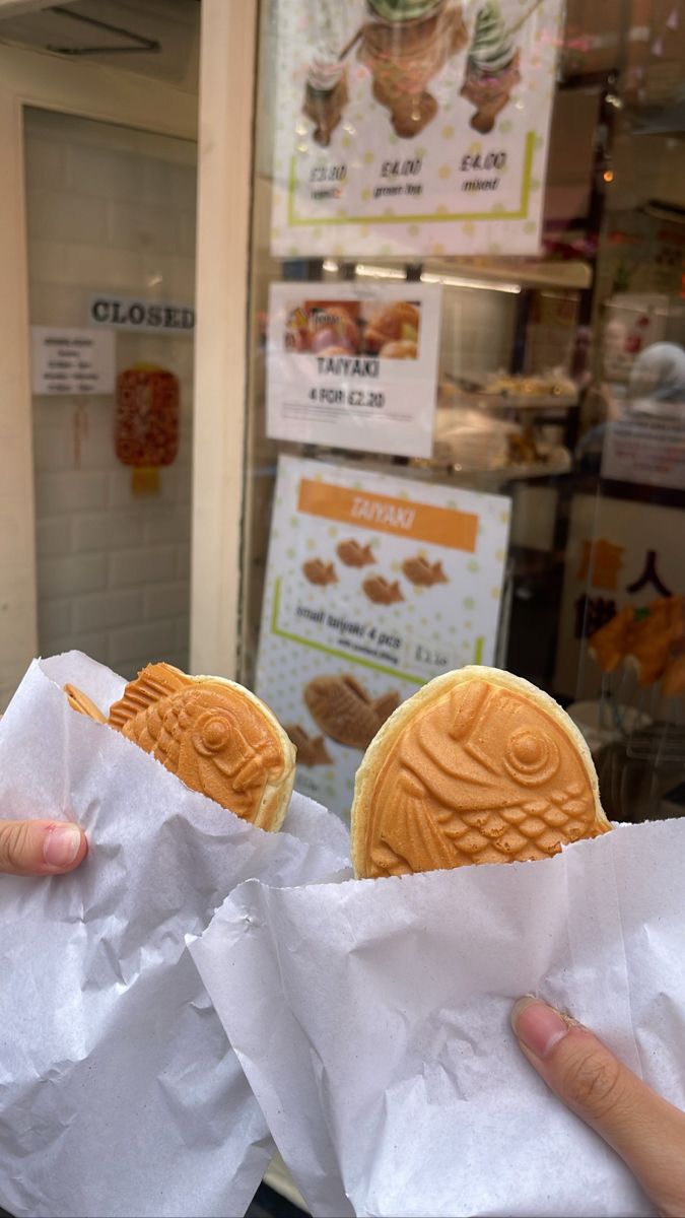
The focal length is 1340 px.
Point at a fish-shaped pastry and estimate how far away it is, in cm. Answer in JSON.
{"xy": [472, 779], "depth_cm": 46.7}
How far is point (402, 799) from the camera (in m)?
0.47
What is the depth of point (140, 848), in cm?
49.5
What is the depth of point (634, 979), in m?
0.46
